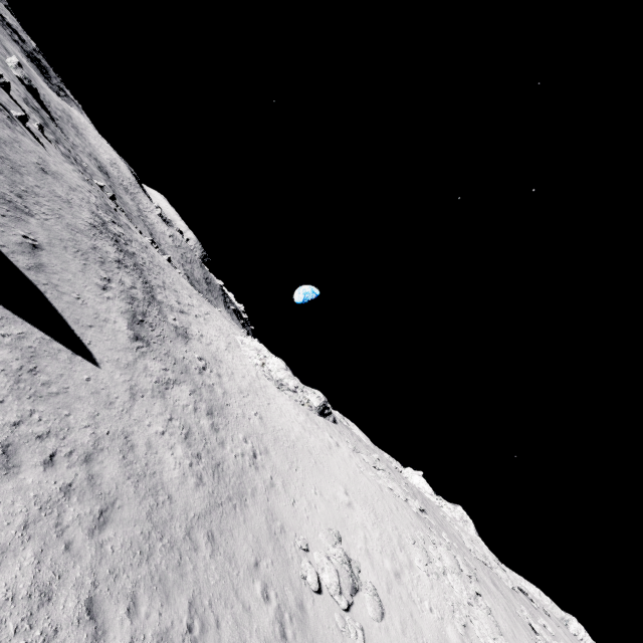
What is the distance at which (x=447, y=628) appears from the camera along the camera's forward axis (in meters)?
18.0

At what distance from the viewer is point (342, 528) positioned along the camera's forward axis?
19.2 m

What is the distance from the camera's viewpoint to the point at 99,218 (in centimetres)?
2861

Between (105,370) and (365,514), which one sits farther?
(365,514)

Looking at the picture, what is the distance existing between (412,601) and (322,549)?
22.1ft

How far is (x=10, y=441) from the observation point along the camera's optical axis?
783cm

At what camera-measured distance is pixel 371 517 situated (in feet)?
74.7

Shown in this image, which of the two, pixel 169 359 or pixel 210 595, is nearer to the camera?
pixel 210 595

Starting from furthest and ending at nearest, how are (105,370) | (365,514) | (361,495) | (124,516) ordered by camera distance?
(361,495) → (365,514) → (105,370) → (124,516)

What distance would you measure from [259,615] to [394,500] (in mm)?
20553

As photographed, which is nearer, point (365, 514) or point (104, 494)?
point (104, 494)

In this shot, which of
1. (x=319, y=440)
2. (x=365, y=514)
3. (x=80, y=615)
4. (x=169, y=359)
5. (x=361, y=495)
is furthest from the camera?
(x=319, y=440)

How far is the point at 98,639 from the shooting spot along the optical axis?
6332 mm

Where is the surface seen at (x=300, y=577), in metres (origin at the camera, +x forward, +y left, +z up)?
(13.55, 0.87, -10.77)

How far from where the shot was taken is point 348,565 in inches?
638

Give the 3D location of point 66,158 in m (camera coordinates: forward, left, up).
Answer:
(41.56, 32.93, 21.11)

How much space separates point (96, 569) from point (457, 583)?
78.6ft

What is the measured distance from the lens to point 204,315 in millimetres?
38156

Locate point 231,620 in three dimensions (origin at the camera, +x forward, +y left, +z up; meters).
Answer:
(9.37, 2.62, -8.71)

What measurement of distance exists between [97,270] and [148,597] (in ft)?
58.5

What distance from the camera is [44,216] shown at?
1784cm

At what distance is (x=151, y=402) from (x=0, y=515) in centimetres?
808

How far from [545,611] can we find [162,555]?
4139 cm
